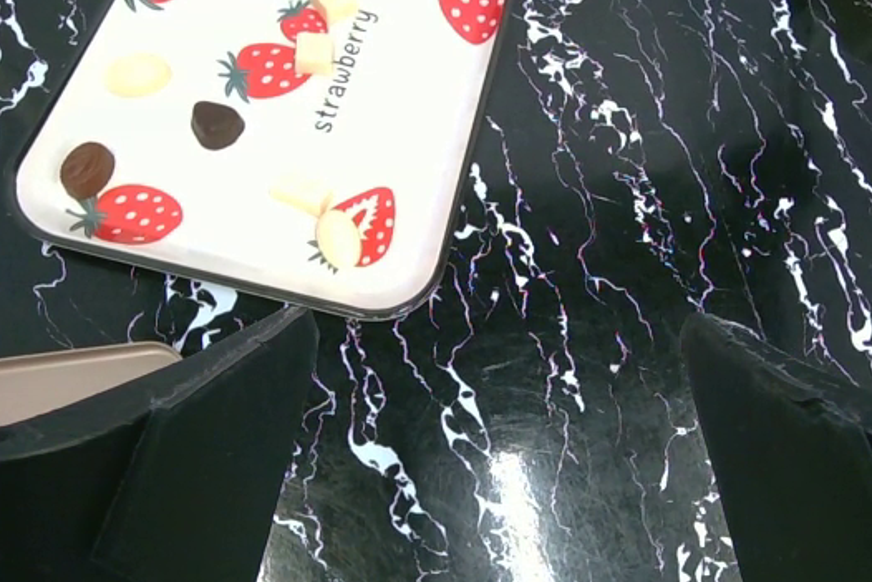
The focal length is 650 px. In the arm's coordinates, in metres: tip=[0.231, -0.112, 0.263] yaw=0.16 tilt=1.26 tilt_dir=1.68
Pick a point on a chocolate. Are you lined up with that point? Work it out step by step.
Chocolate: at (87, 168)
Spot straight below the gripper: (427, 442)
Offset right in the image ≈ -0.218 m
Offset up in the image ≈ 0.152 m
Image right, in the arm's axes = (cos(yaw), sin(yaw)) = (cos(0.16), sin(0.16)) = (0.987, 0.159)
Image up, in the arm's axes = (-sin(yaw), cos(yaw)) = (-0.159, 0.987)
Move = offset right × image right + offset up × image up = -0.218 × (0.987, 0.159) + 0.152 × (-0.159, 0.987) = (-0.239, 0.115) m
Target = tip + move = (0.231, -0.112) + (-0.239, 0.115) = (-0.008, 0.003) m
Length of the move = √((-0.239)² + 0.115²) = 0.265 m
Lined up (within 0.02 m)? 0.265 ≥ 0.02, so no
